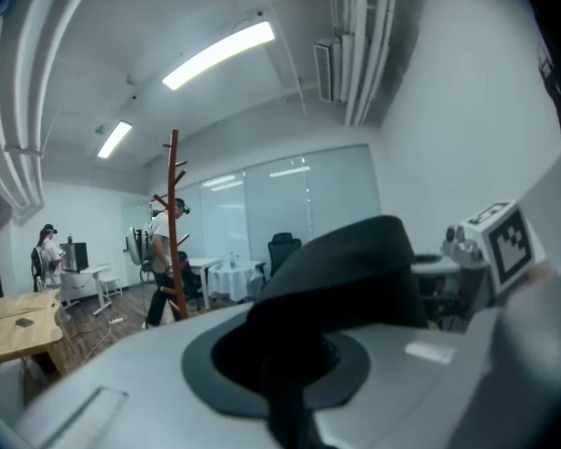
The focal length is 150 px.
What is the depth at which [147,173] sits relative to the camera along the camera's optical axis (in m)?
3.577

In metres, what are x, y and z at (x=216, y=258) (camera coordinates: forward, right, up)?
(2.815, -1.282, -0.685)

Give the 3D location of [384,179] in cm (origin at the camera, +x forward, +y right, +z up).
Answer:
(217.9, 167.7, 73.3)

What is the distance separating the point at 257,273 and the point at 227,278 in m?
0.420

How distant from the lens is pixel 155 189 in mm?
3518

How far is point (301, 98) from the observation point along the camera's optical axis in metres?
1.979

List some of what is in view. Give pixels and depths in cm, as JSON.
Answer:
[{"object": "thin pole", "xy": [172, 225], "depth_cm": 60.1}, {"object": "cloth", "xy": [236, 281], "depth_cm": 180.7}]

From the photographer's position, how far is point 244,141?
2.809 m

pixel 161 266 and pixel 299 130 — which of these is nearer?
pixel 161 266

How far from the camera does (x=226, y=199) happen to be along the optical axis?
2883 millimetres

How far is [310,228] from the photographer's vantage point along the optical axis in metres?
2.489

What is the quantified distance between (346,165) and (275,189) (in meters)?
1.275

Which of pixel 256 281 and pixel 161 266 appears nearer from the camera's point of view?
pixel 161 266

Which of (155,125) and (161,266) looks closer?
(161,266)

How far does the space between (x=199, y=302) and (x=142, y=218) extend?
308.8 cm

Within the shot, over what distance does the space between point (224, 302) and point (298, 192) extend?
2385 millimetres

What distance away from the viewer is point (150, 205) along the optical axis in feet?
11.943

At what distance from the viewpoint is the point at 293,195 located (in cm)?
257.0
